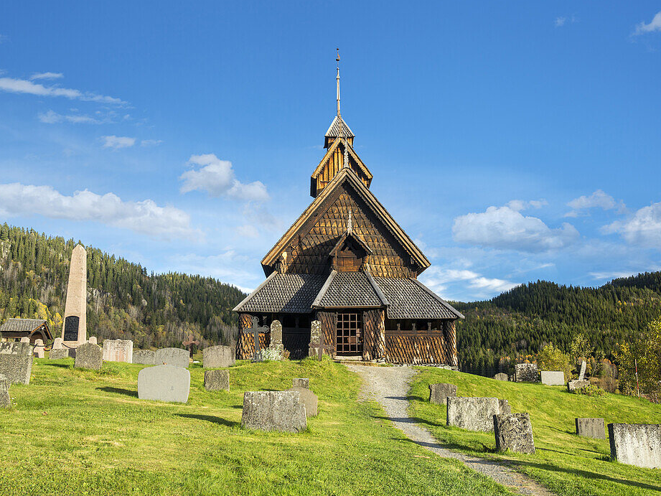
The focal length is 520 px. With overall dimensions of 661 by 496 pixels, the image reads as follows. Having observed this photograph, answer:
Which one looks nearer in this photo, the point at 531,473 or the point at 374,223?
the point at 531,473

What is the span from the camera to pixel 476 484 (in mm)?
8687

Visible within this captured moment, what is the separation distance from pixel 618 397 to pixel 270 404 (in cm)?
2798

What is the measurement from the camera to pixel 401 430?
587 inches

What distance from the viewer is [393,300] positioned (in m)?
34.4

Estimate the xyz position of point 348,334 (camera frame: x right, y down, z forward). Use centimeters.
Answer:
(113, 541, 3233)

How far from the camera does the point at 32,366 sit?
22.6 m

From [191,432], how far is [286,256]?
26476mm

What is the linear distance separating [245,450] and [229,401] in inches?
329

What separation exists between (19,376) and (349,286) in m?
20.3

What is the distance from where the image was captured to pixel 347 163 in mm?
43462

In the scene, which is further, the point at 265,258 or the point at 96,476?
the point at 265,258

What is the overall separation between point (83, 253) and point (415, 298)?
23.1 metres

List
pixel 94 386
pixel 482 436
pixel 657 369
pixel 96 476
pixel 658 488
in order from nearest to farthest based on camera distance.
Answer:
pixel 96 476
pixel 658 488
pixel 482 436
pixel 94 386
pixel 657 369

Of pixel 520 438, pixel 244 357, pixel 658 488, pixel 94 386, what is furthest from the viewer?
pixel 244 357

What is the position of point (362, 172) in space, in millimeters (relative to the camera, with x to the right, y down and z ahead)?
(2960, -7007, 48579)

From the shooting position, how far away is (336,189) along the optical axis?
38.8m

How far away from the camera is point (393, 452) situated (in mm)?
11048

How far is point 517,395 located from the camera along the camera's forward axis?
994 inches

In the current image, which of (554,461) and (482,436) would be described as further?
(482,436)

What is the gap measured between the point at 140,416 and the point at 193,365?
55.0 feet

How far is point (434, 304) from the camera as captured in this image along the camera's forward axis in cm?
3408

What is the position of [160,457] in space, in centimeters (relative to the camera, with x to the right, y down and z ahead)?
(-280, 346, 864)
